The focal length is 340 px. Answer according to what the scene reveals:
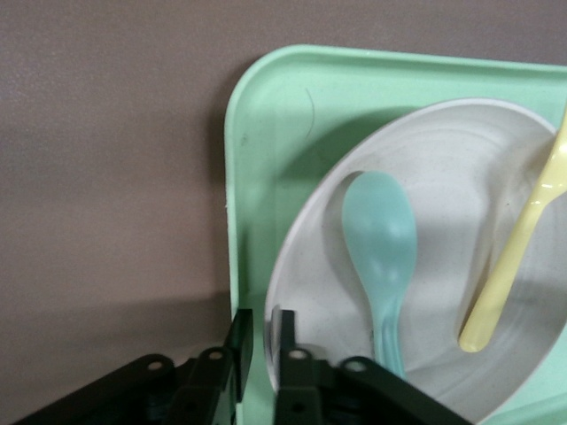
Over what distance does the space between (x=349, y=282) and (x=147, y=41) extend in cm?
13.4

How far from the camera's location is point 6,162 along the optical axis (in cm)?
12.6

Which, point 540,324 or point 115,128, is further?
point 540,324

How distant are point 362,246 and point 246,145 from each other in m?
0.066

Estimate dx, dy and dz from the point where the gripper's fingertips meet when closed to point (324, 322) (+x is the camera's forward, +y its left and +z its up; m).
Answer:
(0.002, -0.029, 0.011)

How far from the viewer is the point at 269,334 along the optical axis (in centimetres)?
14.4

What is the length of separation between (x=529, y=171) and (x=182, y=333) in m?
0.192

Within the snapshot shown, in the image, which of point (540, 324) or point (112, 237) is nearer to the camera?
point (112, 237)

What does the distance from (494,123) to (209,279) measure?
5.89 inches

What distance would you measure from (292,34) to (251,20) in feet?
0.060

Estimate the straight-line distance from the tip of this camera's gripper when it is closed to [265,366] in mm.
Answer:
21

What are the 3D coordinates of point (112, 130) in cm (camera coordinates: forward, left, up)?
(13.4, 6.8, 3.4)

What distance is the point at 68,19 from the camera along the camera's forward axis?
0.121 meters

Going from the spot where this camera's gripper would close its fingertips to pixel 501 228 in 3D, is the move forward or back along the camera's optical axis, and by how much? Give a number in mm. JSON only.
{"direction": "forward", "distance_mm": 25}

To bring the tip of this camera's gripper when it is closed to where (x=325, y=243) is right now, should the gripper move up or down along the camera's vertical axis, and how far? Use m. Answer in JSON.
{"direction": "up", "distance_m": 0.050}

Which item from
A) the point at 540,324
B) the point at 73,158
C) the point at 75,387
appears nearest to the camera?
the point at 73,158

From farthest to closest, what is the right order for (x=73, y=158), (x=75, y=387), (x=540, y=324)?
(x=540, y=324), (x=75, y=387), (x=73, y=158)

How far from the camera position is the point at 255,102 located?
0.140 m

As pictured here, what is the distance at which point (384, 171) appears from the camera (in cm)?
15.7

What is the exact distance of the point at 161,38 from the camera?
0.430 feet

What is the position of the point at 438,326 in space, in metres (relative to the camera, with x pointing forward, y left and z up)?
(0.193, -0.086, -0.062)

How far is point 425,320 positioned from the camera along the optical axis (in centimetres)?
18.9

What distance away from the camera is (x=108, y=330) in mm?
152

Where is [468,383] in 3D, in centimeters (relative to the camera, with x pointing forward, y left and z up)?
(19.5, -10.4, -9.6)

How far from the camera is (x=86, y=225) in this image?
13.9cm

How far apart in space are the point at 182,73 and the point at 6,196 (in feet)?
0.266
